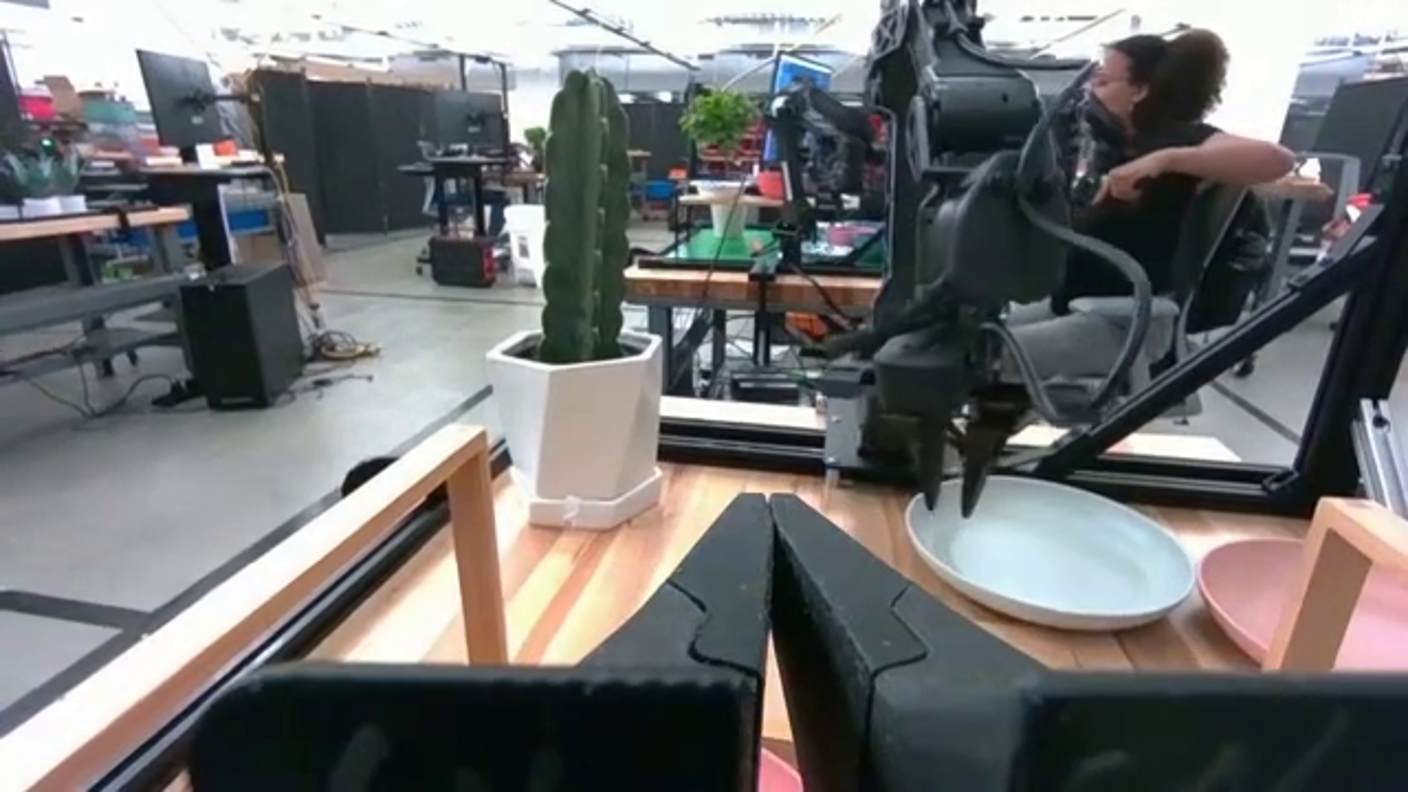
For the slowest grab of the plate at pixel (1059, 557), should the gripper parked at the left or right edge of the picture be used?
left
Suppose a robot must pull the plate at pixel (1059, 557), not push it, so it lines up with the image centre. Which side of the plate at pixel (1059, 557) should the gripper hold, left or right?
left
